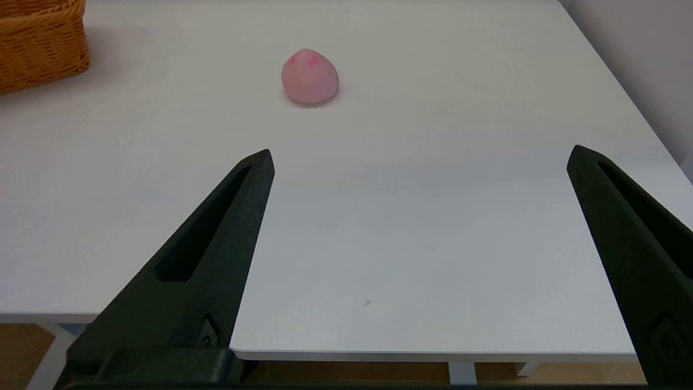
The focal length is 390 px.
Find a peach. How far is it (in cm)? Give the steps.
Position in the image: (310, 77)
Edges: (296, 52), (322, 104)
Apparent size = sqrt((322 - 296)^2 + (104 - 52)^2) = 58 px
Actual size ≈ 6.3 cm
Distance = focal length * actual size / apparent size = 390 * 6.3 / 58 = 42.4 cm
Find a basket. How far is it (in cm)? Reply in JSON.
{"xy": [39, 24], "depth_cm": 43.0}
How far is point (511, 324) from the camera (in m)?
0.259
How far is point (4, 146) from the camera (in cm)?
39.4
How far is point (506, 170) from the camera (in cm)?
36.2
